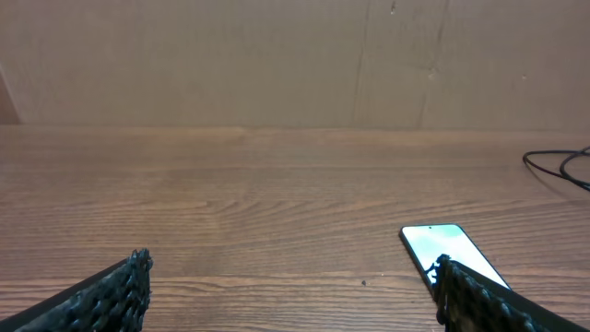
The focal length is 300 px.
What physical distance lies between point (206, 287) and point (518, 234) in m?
0.365

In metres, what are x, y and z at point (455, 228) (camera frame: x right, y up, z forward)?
(0.191, -0.073, 0.355)

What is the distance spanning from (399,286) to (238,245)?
0.173m

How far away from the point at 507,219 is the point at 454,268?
37.8cm

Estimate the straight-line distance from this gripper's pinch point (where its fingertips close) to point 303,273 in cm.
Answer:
22.0

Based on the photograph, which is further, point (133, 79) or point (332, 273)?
point (133, 79)

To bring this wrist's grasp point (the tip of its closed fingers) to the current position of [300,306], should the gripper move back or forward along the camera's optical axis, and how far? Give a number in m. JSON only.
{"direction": "forward", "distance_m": 0.174}

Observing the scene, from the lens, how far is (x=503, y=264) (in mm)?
320

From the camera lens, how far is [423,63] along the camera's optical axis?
1.901 feet

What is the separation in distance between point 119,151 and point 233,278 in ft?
1.159

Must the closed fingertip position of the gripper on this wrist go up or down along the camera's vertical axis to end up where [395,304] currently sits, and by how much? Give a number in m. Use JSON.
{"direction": "down", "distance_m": 0.094}

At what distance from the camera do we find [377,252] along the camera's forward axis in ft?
1.082

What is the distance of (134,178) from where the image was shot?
1.440ft

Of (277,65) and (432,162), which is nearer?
(432,162)

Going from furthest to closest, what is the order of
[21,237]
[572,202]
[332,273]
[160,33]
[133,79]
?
[133,79], [160,33], [572,202], [21,237], [332,273]

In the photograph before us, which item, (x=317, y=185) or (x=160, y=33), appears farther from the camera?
(x=160, y=33)

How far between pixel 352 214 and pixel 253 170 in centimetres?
17.2

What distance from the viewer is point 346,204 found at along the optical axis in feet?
1.322

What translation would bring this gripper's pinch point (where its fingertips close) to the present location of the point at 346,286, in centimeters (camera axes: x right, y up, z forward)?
(5.0, -8.2, 19.5)

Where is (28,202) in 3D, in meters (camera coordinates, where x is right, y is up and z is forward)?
(-0.347, -0.046, 0.385)

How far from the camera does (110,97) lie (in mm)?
576

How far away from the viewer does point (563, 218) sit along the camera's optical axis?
392 millimetres

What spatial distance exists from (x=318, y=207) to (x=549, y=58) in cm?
57.8

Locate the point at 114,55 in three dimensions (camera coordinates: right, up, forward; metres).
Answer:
(-0.330, 0.202, 0.541)

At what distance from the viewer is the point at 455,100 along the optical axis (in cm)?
62.0

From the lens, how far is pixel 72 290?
70mm

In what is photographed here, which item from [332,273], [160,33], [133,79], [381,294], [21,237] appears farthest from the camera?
[133,79]
